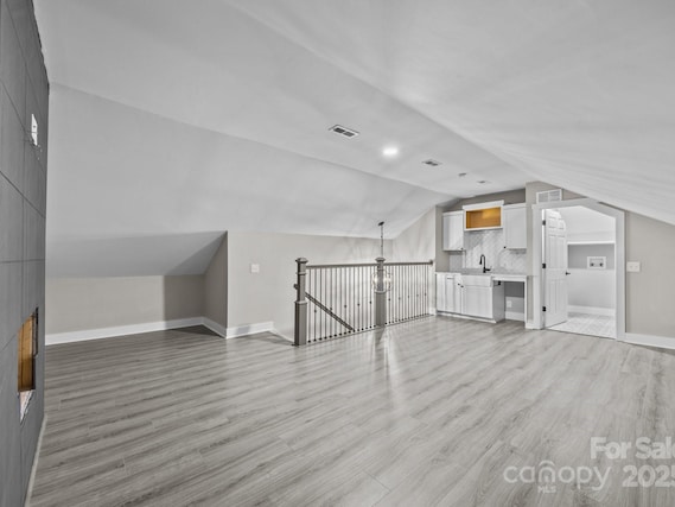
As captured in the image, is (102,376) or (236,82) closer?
(236,82)

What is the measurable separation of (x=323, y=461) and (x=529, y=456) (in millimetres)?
1396

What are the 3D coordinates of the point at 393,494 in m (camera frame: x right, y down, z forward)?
(0.32, 1.38, 1.80)

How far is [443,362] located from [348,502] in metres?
2.60

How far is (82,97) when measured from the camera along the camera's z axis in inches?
109

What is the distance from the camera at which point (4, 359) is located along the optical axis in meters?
1.20

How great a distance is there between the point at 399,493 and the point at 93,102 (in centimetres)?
391

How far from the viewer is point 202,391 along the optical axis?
317cm

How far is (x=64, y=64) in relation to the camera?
7.68 feet

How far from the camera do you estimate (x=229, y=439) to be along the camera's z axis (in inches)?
91.8

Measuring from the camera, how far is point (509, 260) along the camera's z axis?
673 cm

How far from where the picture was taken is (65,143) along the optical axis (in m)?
3.05

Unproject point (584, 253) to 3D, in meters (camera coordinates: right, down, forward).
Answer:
(5.95, 0.00, 7.64)

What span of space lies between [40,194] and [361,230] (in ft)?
18.8

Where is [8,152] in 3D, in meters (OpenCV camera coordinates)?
(-1.30, -0.40, 1.23)

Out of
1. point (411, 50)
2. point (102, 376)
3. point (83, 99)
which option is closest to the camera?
point (411, 50)

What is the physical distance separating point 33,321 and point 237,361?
2.29m

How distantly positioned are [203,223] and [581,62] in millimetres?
4761

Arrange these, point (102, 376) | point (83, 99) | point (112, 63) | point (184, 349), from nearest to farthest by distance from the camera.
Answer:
1. point (112, 63)
2. point (83, 99)
3. point (102, 376)
4. point (184, 349)

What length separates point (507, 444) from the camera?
228 cm

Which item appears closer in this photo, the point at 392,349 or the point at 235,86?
the point at 235,86

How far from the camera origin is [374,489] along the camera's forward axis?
72.3 inches

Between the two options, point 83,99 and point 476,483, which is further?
point 83,99
